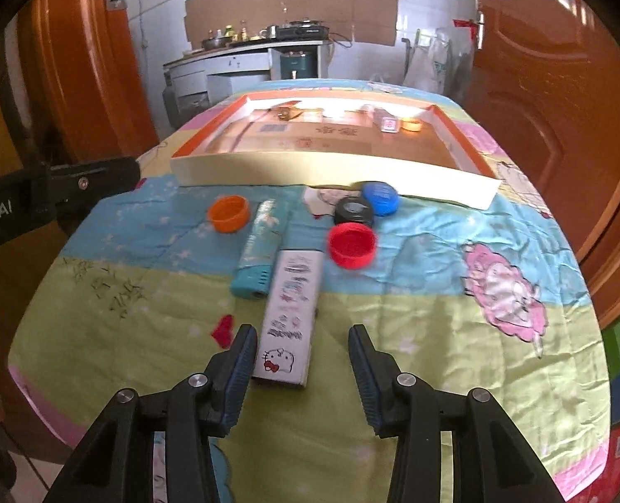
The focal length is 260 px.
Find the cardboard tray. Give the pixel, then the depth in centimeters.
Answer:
[335,170], 19.6 centimeters

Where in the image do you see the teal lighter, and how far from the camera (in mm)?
(260,251), 154 mm

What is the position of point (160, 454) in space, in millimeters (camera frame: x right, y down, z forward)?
(-74, 100, 80)

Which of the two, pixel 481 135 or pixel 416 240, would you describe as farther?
pixel 481 135

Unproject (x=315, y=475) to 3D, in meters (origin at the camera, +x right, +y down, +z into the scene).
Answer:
(0.003, 0.096, 0.079)

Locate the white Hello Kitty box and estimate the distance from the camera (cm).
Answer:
(294,318), 12.3 cm

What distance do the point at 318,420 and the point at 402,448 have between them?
0.059m

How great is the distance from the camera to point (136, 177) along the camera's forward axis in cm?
10.5

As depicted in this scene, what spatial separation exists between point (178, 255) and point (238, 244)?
0.152 ft

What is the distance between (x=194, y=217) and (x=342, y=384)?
6.52 inches

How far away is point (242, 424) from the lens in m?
0.096

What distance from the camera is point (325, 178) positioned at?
8.01 inches

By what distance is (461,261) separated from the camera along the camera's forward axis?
15.4 cm

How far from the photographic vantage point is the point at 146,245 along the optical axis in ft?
0.569

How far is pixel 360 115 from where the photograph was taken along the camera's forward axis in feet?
1.081

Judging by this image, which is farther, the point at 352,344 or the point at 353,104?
the point at 353,104

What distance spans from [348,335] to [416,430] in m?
0.066

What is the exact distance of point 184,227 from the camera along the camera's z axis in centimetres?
18.5

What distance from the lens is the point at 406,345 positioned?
119 mm

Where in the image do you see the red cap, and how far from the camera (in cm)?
(352, 244), 15.9 cm

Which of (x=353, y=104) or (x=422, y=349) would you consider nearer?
(x=422, y=349)
